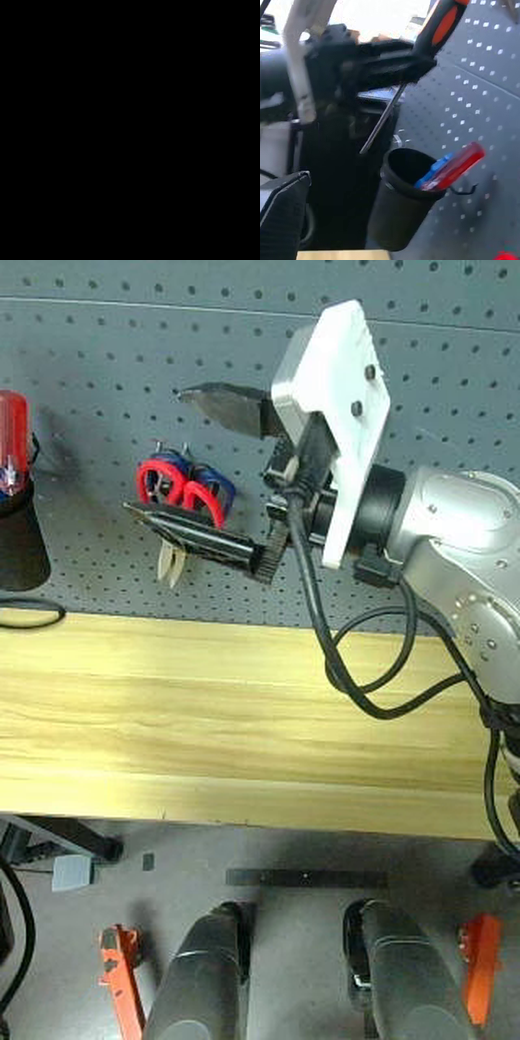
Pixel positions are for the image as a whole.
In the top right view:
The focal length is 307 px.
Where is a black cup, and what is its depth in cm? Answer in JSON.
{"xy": [400, 196], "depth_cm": 35.7}
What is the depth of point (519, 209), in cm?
28.6
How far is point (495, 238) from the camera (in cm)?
31.4
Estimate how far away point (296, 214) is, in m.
0.092
